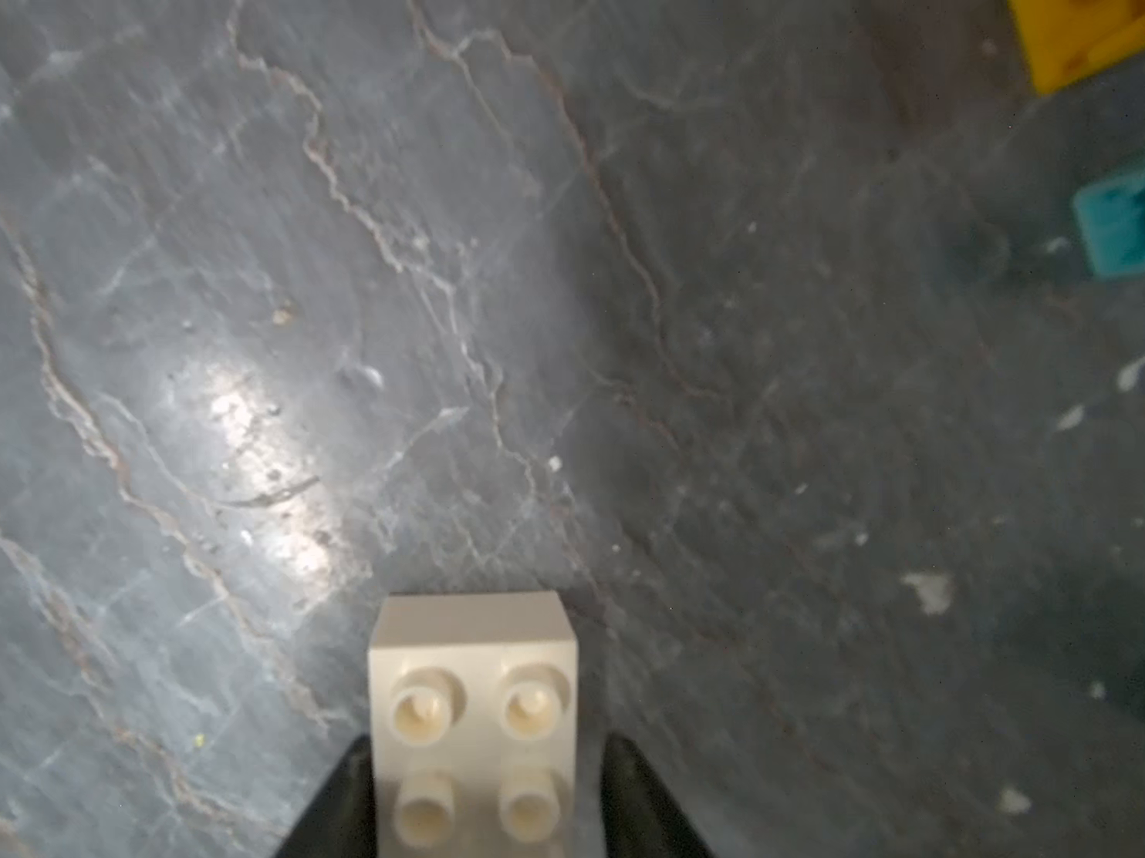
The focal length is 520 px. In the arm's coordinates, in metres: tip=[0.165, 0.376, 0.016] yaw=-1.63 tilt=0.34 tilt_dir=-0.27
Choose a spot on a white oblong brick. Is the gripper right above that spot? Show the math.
White oblong brick: pixel (473, 703)
Going straight down, the gripper lands at: (501, 758)
Error right in the picture ≈ -0.006 m
Error up in the picture ≈ 0.020 m
Picture right, in the arm's axes = (cos(yaw), sin(yaw)) = (cos(-1.63), sin(-1.63)) = (-0.059, -0.998)
Picture up, in the arm's axes = (-sin(yaw), cos(yaw)) = (0.998, -0.059)
Move = error right · picture right + error up · picture up = -0.006 · (-0.059, -0.998) + 0.020 · (0.998, -0.059) = (0.020, 0.005) m
Goal = tip + move = (0.165, 0.376) + (0.020, 0.005) = (0.185, 0.381) m
Length of the move = √(0.020² + 0.005²) = 0.021 m
Lined up (within 0.02 m)? 0.021 ≥ 0.02, so no
